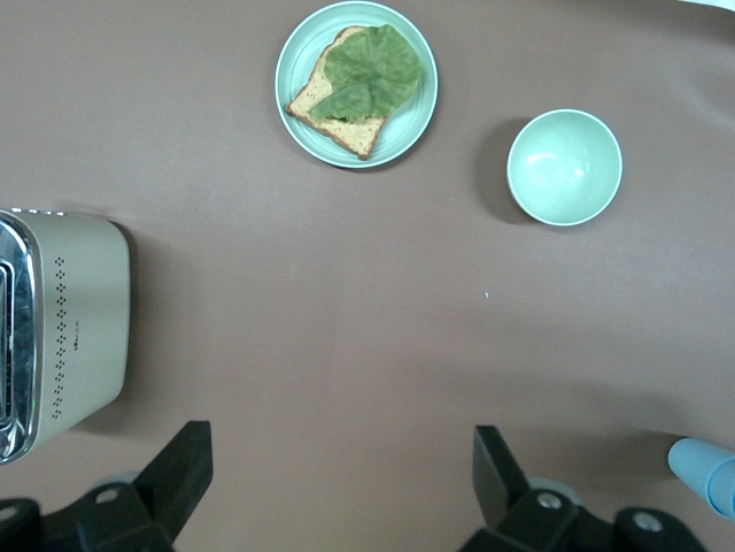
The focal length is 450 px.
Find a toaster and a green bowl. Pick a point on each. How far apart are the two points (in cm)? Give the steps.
Toaster: pixel (69, 334), depth ≈ 46.6 cm
Green bowl: pixel (564, 167), depth ≈ 55.8 cm
Gap across the image ≈ 59.6 cm
Depth gap = 55.8 - 46.6 = 9.2 cm
Distance = sqrt(gap across the image^2 + depth gap^2) = sqrt(59.6^2 + 9.2^2) = 60.3 cm
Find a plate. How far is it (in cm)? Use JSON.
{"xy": [410, 120], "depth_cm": 55.8}
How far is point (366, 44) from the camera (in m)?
0.534
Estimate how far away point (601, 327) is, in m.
0.589
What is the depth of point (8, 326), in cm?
41.7
